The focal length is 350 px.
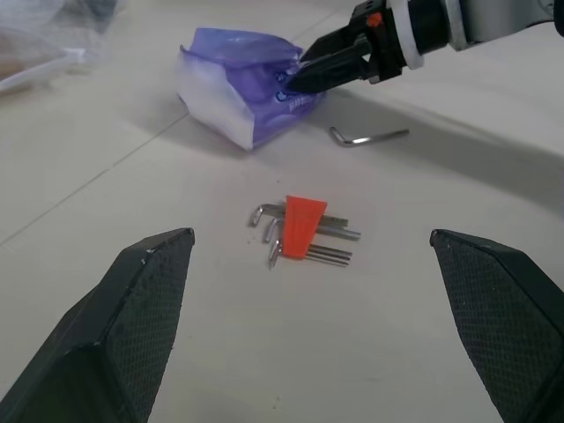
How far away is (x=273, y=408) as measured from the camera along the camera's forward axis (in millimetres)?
158

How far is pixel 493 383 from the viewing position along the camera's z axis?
0.074 meters

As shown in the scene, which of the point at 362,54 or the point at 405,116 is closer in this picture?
the point at 362,54

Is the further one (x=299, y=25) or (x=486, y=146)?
(x=299, y=25)

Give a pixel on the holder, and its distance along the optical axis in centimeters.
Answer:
(305, 230), 23.2 centimeters

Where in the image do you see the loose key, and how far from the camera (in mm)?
[361,140], 302 mm

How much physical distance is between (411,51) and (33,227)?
297 millimetres

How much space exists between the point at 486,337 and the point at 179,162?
24.6 centimetres

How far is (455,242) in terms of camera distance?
9.1cm

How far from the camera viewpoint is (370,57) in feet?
0.896

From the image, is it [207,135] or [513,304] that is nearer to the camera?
[513,304]

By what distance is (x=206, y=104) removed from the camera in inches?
11.00

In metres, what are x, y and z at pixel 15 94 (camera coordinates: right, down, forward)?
(-0.257, -0.115, 0.328)

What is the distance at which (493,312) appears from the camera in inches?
2.93

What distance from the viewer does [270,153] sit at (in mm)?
287

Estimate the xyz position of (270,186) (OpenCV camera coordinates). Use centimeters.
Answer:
(-0.9, -2.1, 26.3)

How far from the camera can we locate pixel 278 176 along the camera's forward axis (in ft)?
0.885

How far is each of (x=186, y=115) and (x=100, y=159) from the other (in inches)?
3.35

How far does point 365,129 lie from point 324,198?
0.321 ft
